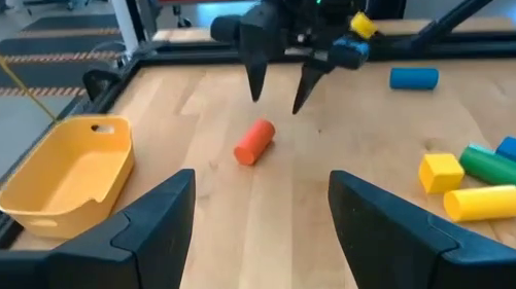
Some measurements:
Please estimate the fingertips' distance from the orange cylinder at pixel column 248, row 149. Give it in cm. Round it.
Estimated at 29cm.

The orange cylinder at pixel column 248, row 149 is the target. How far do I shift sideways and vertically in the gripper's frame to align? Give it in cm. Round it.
It's 1cm right and 10cm down in the gripper's frame.

